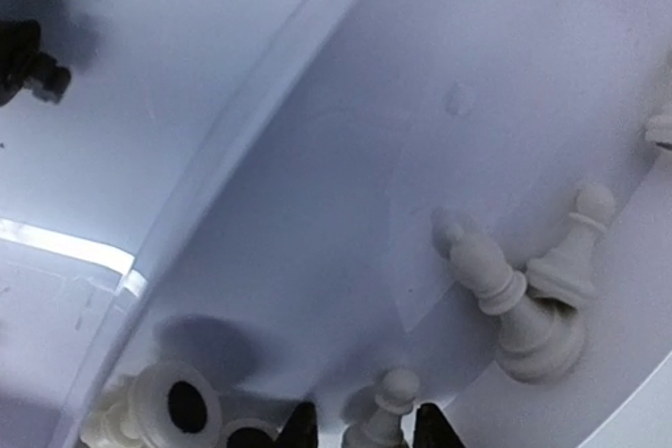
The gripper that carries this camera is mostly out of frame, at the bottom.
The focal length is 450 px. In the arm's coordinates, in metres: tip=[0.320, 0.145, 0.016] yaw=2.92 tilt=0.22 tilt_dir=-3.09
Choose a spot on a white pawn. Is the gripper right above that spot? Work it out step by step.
White pawn: pixel (562, 274)
Spot straight below the gripper: (367, 425)
Offset right in the image ~ 0.039 m
Offset up in the image ~ 0.036 m
Image right, in the arm's axes = (cos(yaw), sin(yaw)) = (cos(2.92), sin(2.92)) = (-0.976, 0.220)
Image up, in the arm's axes = (-sin(yaw), cos(yaw)) = (-0.220, -0.976)
Move = offset right * image right + offset up * image up = 0.039 * (-0.976, 0.220) + 0.036 * (-0.220, -0.976) = (-0.046, -0.027) m
New position = tip + move = (0.320, 0.145) + (-0.046, -0.027) = (0.274, 0.118) m
Length of the move = sqrt((-0.046)**2 + (-0.027)**2) = 0.053 m
Lined up (within 0.02 m)? 0.053 >= 0.02, so no
